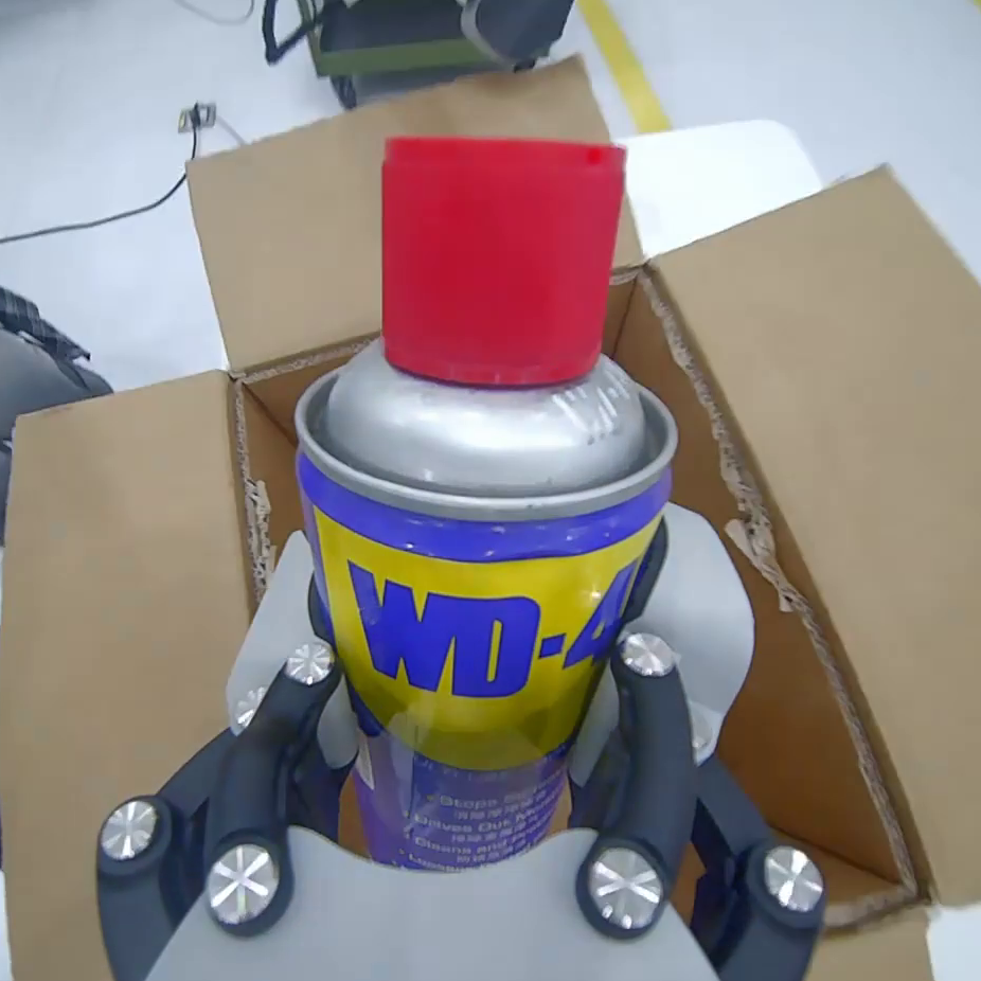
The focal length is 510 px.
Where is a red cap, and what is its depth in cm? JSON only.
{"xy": [499, 235], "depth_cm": 6.1}
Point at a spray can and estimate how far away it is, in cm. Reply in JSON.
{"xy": [485, 473], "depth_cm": 6.9}
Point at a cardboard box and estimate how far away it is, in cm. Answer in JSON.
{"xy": [942, 717], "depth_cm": 17.4}
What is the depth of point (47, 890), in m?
0.190
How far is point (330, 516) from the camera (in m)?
0.076
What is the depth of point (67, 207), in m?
1.377
